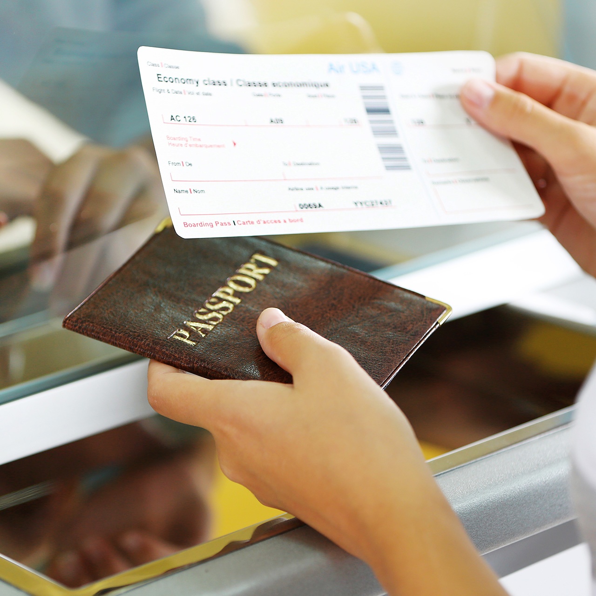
Of the two, the spot at (x=343, y=462) and the brown leather passport cover, the farther is the brown leather passport cover.
The distance from the camera to the spot at (x=538, y=398) is 0.416 m.
The spot at (x=587, y=310) sits 0.470 m from the camera.
